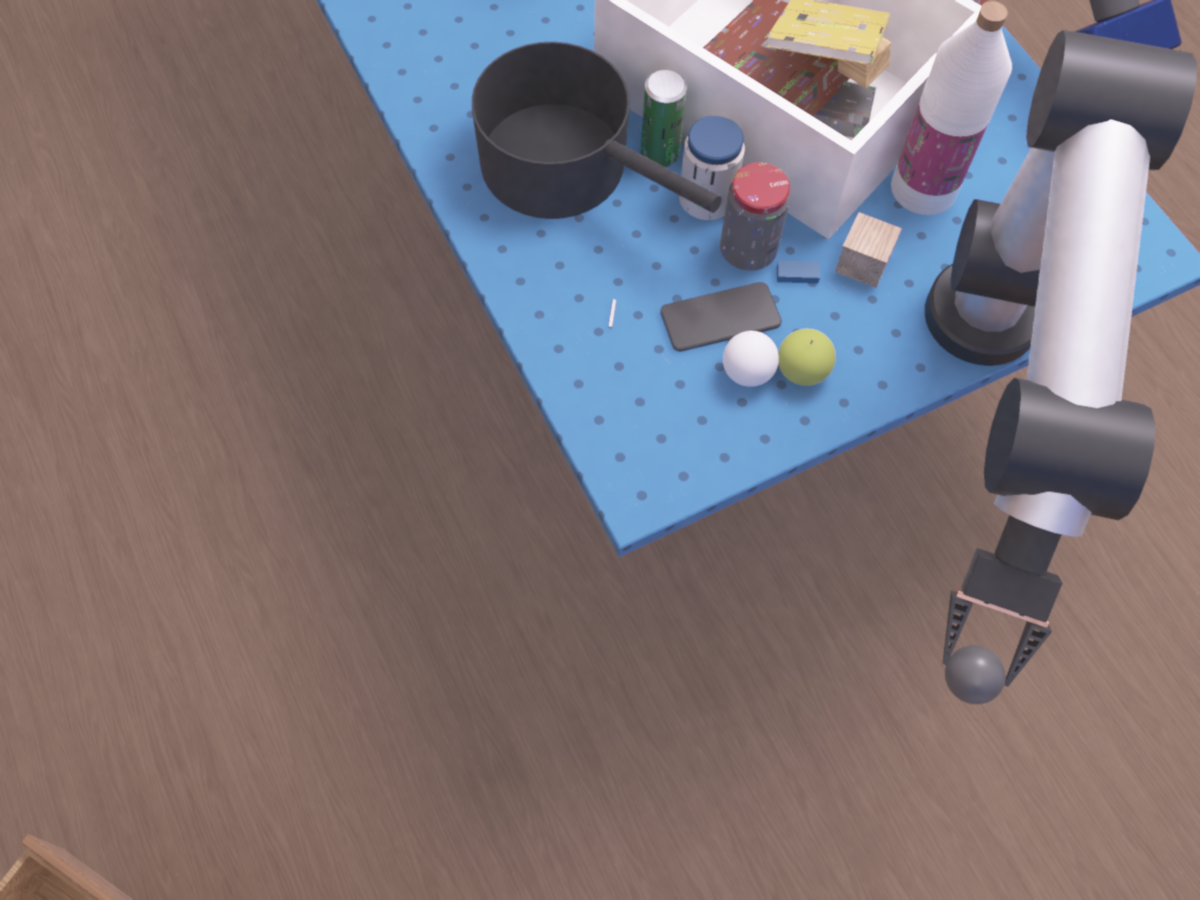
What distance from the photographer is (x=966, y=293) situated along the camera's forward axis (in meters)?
1.50

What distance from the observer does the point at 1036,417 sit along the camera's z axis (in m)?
1.10

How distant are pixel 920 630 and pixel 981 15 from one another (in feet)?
3.39

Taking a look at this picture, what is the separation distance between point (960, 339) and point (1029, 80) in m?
0.48

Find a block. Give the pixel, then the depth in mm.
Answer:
(798, 272), 1578 mm

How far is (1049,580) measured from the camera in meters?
1.16

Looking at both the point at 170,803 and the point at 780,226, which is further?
the point at 170,803

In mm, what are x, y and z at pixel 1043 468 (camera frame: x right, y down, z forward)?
(393, 16, 1099)

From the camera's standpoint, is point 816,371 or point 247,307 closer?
point 816,371

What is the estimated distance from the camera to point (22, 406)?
86.86 inches

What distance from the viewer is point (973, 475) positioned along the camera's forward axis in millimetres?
2173

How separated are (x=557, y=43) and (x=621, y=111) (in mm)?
119

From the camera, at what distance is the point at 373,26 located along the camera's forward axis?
1769 mm

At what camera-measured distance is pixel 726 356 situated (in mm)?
1484

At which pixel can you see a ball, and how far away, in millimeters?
[975, 674], 1175 millimeters

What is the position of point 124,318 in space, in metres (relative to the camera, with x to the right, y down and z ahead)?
(-0.877, -0.243, 2.290)

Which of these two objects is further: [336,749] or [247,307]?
[247,307]

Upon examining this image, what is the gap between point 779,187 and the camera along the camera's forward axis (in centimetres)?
148.8

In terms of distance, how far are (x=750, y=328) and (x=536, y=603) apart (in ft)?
2.35
